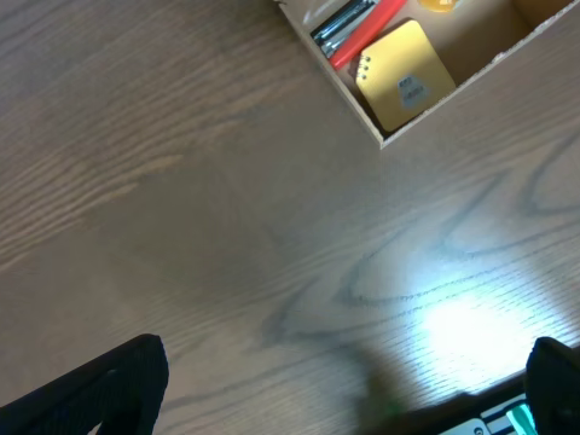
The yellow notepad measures 3 inches across.
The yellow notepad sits 15 inches from the camera.
